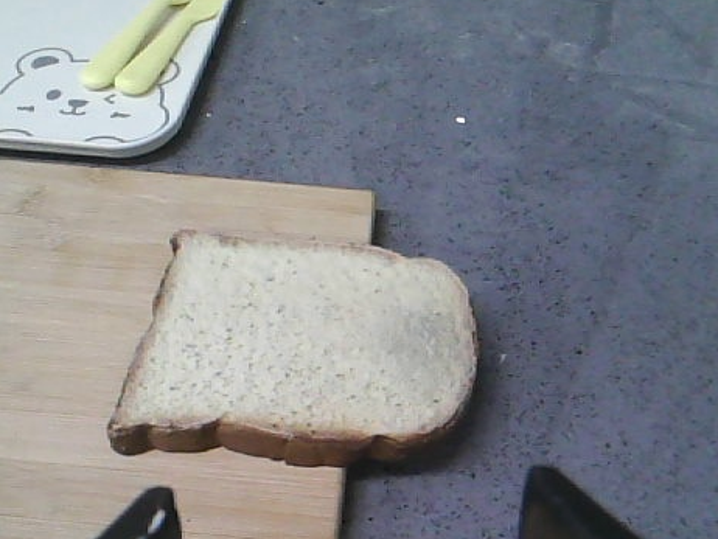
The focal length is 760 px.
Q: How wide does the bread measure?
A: 13.5 centimeters.
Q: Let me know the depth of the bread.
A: 30.9 centimeters.
